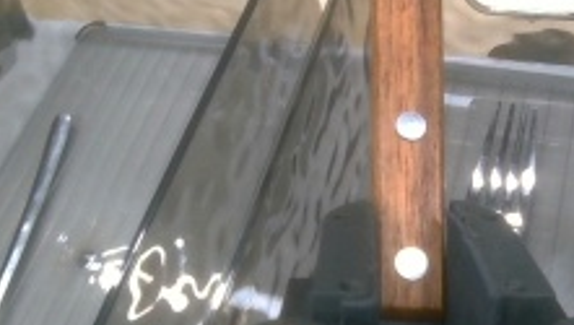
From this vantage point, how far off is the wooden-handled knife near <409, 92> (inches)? 3.7
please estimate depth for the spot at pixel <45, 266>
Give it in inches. 10.1
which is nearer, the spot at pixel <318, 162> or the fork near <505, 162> spot at pixel <318, 162>
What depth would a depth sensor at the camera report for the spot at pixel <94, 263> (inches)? 9.9
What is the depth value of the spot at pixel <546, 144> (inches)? 8.6
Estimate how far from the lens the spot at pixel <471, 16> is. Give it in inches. 9.0
